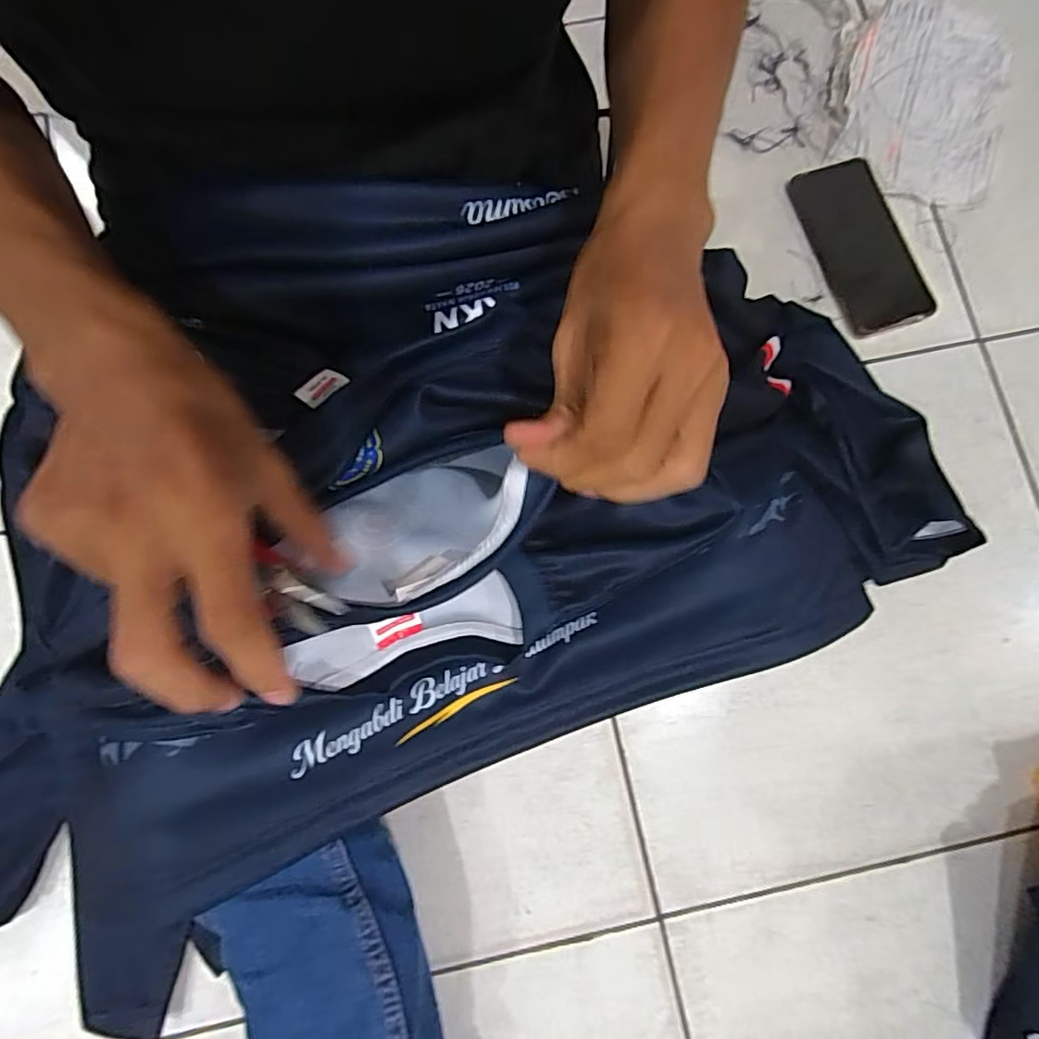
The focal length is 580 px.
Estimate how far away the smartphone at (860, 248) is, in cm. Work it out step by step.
Opposite edges: (820, 167), (898, 327)
Actual span across the line of sight ≈ 16.1 cm
Apparent span = sqrt((898 - 820)^2 + (327 - 167)^2) = 178 px
Distance from the camera = focal length * actual span / apparent span = 580 * 16.1 / 178 = 52.5 cm
